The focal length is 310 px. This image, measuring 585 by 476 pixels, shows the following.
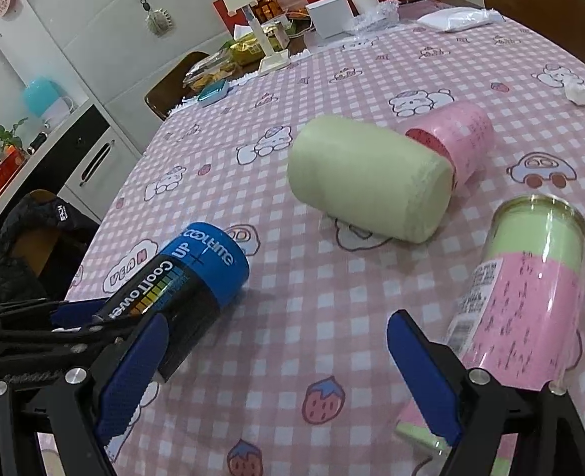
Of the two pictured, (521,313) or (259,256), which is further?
(259,256)

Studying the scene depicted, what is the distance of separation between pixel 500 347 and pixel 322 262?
15.7cm

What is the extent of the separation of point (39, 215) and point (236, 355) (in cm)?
96.1

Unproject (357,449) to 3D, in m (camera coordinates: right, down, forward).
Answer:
(0.039, 0.120, 0.144)

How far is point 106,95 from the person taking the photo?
1.158 metres

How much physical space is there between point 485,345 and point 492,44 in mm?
501

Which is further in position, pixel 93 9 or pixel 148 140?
pixel 148 140

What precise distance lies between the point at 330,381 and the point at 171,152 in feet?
1.562

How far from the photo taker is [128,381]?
0.078m

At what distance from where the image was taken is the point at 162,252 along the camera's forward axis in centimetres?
20.0

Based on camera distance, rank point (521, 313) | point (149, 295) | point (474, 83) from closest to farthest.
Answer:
point (521, 313) → point (149, 295) → point (474, 83)

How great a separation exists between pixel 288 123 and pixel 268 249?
214 millimetres

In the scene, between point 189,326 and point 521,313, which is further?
point 189,326

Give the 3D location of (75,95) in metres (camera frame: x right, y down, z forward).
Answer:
(-1.042, -0.690, 1.108)

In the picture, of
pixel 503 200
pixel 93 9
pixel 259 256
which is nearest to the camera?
pixel 503 200

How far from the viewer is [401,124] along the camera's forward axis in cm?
30.5

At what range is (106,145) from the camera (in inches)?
48.31

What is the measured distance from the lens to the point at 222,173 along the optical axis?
38.7 cm

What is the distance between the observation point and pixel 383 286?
205 mm

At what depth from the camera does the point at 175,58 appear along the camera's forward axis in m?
1.045

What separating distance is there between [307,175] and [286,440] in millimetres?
177

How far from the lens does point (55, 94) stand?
1.033 meters

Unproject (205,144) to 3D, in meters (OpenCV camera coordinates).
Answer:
(-0.139, -0.152, 0.472)
